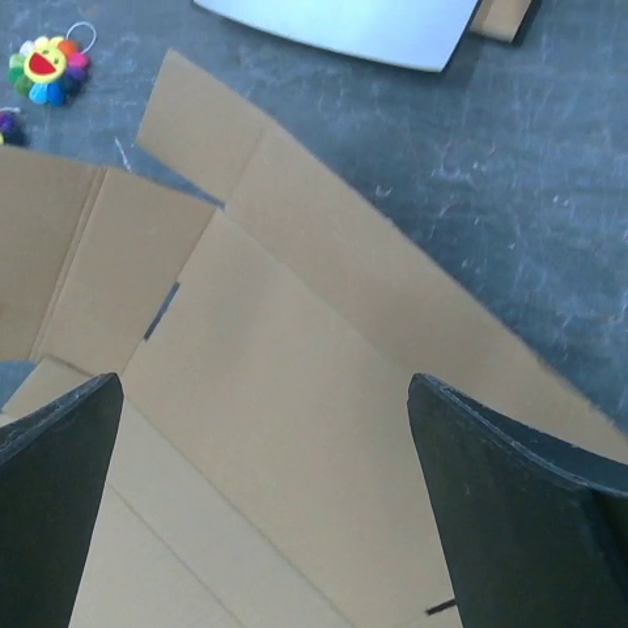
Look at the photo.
If this photo were flipped left-to-right, on which side would the rainbow plush flower seen at column 46, row 72 appear, right or left?
Answer:
Right.
To fix the centring error on the rainbow plush flower seen at column 46, row 72, should the camera be rotated left or right?
Answer:
Left.
